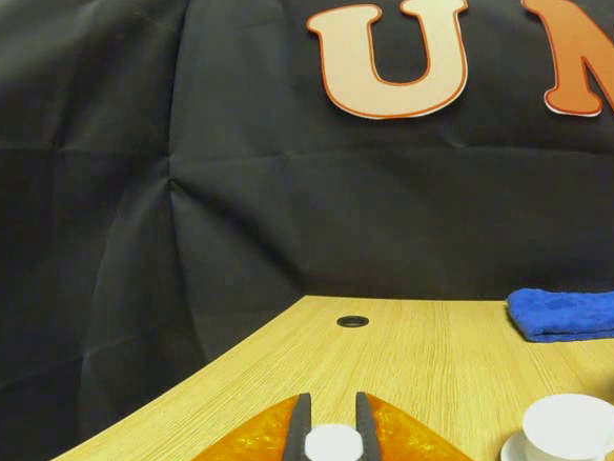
If you measured from the camera, would the open teacup seen at (572, 428) or the pale wooden counter seen at (452, 367) be closer?
A) the pale wooden counter
B) the open teacup
B
What's the depth to the folded blue towel seen at (597, 313)?
A) 381 millimetres
B) 109 millimetres
C) 203 millimetres
A
I'd like the distance from the camera to pixel (105, 223).
A) 998 millimetres
B) 520 millimetres
B
How far from the camera would you say pixel (396, 238) is?
A) 405 millimetres
B) 631 millimetres
C) 260 millimetres
D) 984 millimetres
B
I'd like the distance from the camera to pixel (422, 135).
A) 356 millimetres
B) 570 millimetres
B
Could you estimate how far pixel (336, 193) is from the camera?
A) 145 millimetres
B) 68 millimetres
C) 307 millimetres
D) 651 millimetres
D
From this vantage point, how far off is pixel (131, 433)?
A) 231 millimetres
B) 401 millimetres
A
